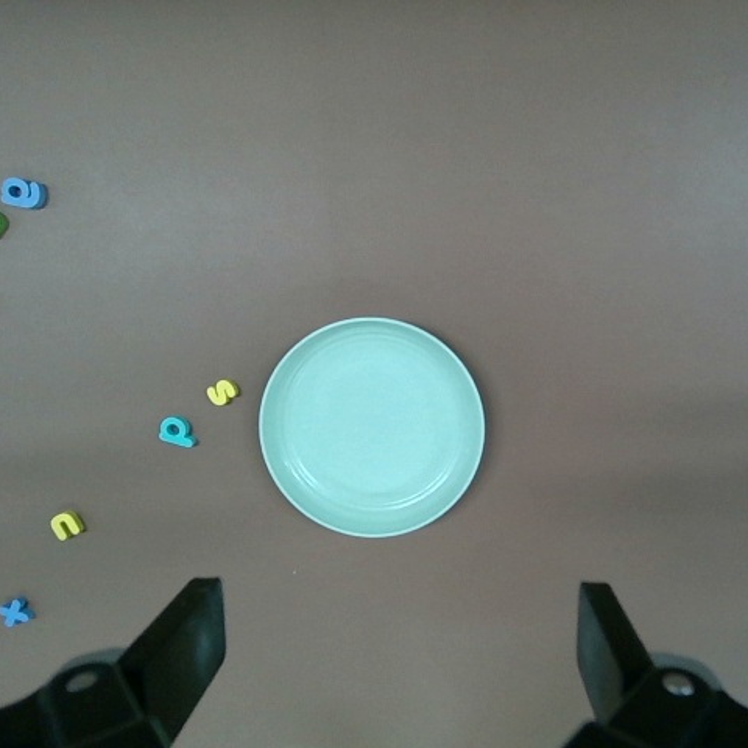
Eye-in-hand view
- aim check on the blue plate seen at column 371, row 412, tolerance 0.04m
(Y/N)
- N.
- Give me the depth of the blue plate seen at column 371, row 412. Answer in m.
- The blue plate seen at column 371, row 412 lies at roughly 0.550m from the camera.
